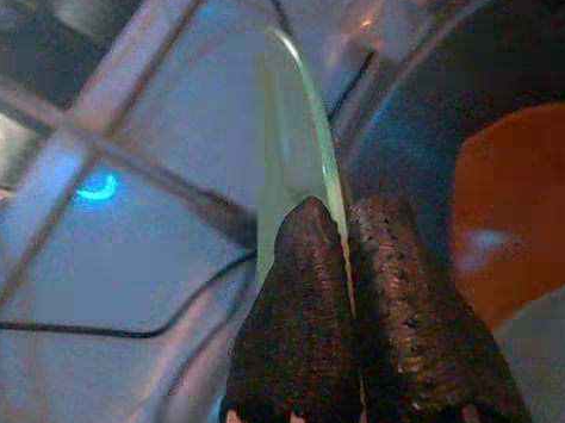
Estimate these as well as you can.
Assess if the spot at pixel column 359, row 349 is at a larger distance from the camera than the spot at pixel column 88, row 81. No
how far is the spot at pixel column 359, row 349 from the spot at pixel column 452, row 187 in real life Approx. 0.404 meters
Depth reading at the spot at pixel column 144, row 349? Approx. 0.493 meters
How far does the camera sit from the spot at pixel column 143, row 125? Approx. 0.487 meters
